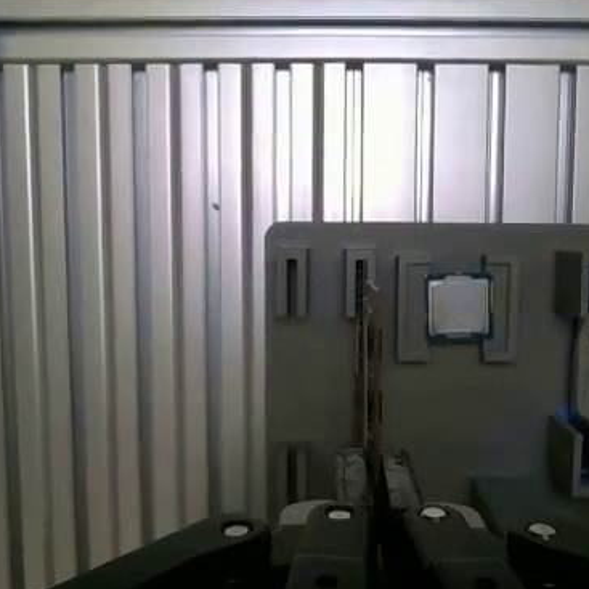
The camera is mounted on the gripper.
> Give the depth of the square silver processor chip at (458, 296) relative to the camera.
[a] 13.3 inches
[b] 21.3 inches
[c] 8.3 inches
a
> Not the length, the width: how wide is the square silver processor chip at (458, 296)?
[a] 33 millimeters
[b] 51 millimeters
a
